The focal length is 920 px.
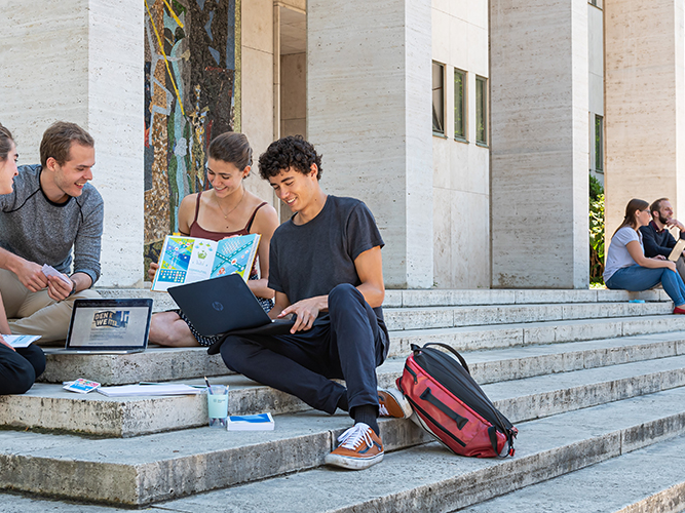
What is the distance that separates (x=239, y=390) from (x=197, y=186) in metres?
8.51

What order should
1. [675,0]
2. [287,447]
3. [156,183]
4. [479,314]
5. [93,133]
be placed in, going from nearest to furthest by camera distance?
[287,447], [93,133], [479,314], [156,183], [675,0]

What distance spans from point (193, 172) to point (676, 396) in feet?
24.5

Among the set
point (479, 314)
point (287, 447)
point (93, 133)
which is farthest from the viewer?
point (479, 314)

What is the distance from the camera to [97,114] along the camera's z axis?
641cm

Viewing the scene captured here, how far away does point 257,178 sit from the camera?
13601 millimetres

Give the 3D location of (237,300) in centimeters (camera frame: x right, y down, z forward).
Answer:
(-49, 20, 428)

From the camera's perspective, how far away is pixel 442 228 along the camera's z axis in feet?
51.0

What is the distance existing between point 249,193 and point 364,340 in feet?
5.78

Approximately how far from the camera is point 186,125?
40.4 ft

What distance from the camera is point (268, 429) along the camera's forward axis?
3870 mm

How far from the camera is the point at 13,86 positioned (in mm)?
6610

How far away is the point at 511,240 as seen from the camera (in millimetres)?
13666

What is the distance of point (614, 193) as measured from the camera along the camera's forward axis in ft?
52.5

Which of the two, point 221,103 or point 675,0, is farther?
point 675,0

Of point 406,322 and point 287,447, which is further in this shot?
point 406,322

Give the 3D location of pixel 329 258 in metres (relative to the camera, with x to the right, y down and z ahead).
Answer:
(-0.07, 0.01, 4.52)

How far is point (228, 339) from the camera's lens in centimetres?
446

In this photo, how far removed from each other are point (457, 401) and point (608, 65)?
13.5 metres

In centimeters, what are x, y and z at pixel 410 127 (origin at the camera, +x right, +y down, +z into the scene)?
(70, -134, 965)

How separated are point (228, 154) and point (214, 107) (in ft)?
26.2

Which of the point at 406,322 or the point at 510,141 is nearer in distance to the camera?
the point at 406,322

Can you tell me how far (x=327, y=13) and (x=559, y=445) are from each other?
21.4 ft
